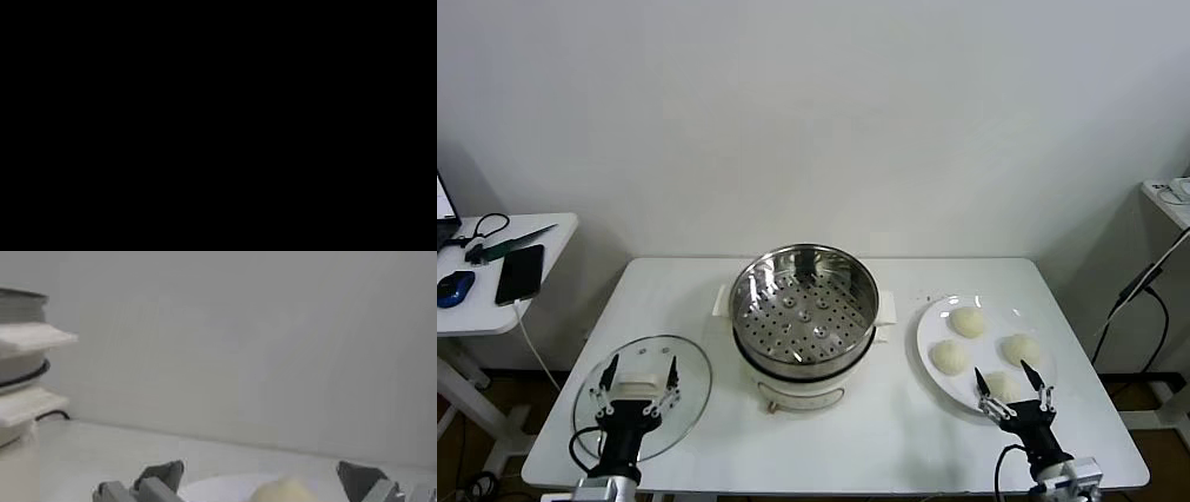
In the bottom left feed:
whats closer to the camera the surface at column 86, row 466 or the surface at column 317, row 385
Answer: The surface at column 86, row 466.
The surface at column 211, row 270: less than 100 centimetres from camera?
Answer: Yep.
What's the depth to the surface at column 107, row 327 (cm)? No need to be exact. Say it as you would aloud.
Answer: Sixty-nine centimetres.
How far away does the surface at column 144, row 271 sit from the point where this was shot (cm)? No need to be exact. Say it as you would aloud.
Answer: Sixty-six centimetres.
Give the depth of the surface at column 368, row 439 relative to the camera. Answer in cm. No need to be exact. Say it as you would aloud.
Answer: Sixty-four centimetres.
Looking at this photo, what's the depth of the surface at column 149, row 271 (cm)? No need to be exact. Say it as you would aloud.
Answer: Sixty-six centimetres.
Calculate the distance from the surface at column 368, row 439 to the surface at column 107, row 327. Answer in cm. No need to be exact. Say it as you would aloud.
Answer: Forty-seven centimetres.
